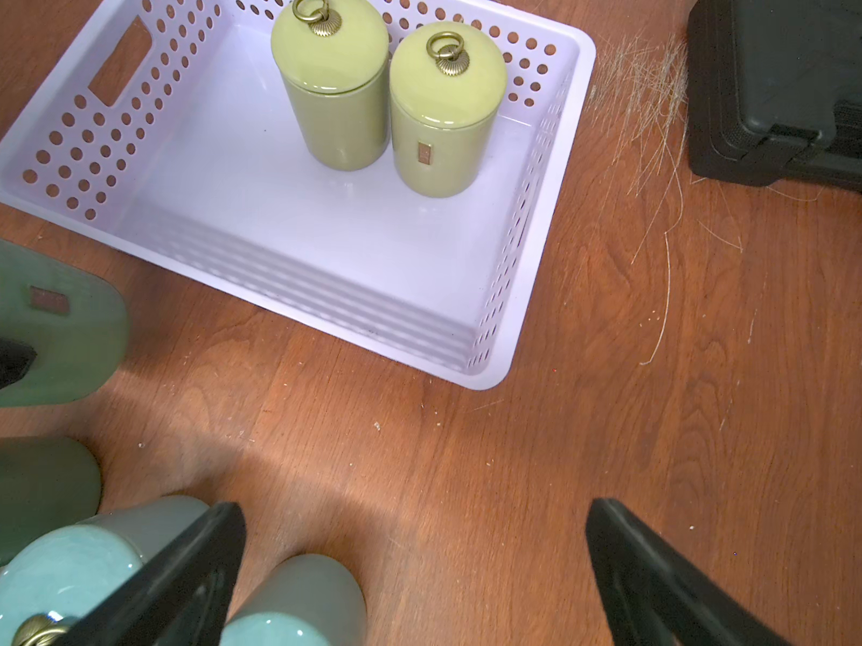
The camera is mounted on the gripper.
To grab the glossy green cylindrical tea canister at (5, 490), do I steer left or right? Easy: left.
What is the vertical displacement of the yellow-green tea canister at (447, 61) from the gripper axis in the gripper's frame (cm)? Just 12.1 centimetres up.
Say whether the yellow-green tea canister at (447, 61) is left of the gripper. Yes or no? no
